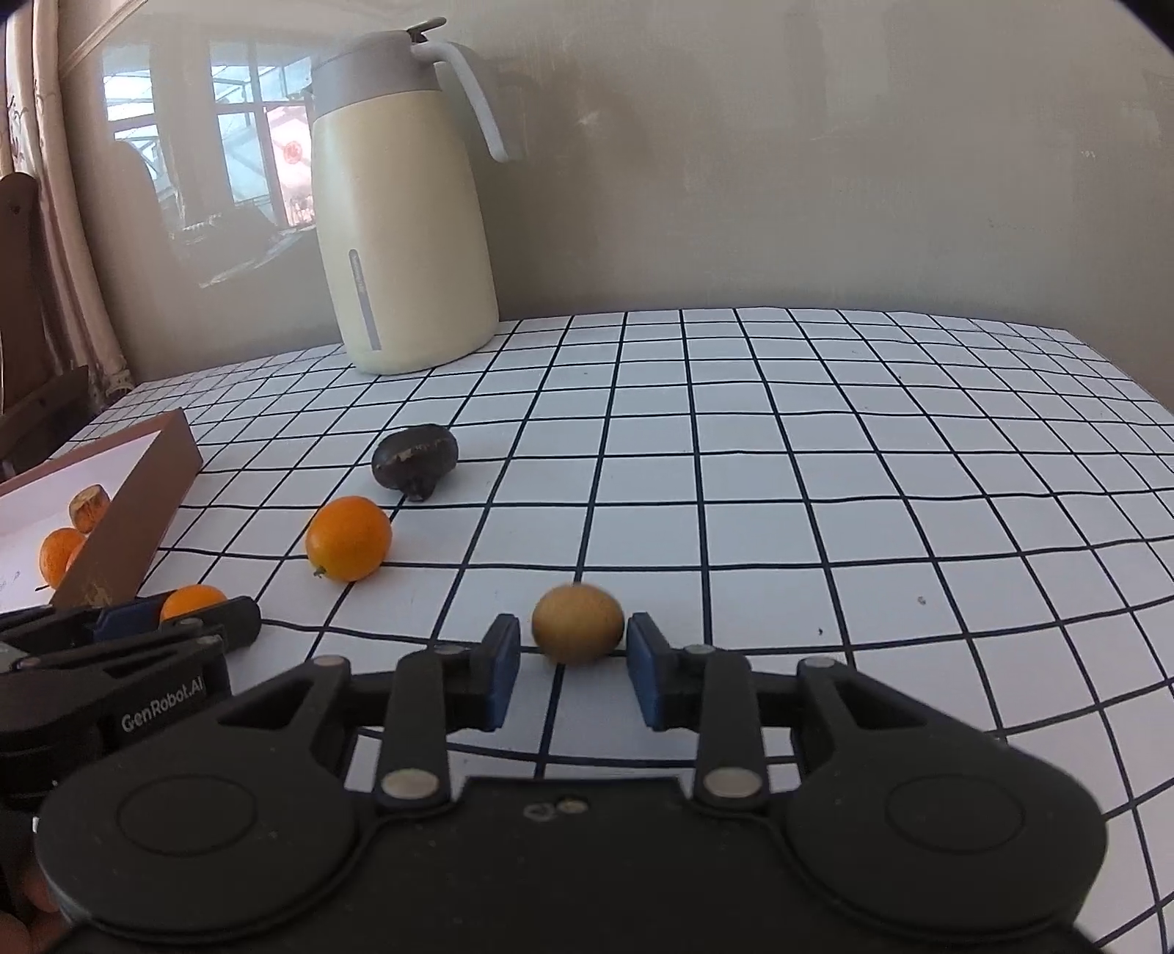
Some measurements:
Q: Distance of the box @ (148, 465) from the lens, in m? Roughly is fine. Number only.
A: 0.25
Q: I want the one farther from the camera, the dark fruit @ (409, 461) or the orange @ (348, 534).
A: dark fruit
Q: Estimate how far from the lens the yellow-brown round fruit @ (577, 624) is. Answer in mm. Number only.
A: 148
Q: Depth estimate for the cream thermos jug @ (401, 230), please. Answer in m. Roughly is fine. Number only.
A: 0.33
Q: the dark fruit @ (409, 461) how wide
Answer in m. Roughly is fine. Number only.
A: 0.04
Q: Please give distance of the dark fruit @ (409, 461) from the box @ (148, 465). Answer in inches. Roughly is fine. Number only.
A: 7
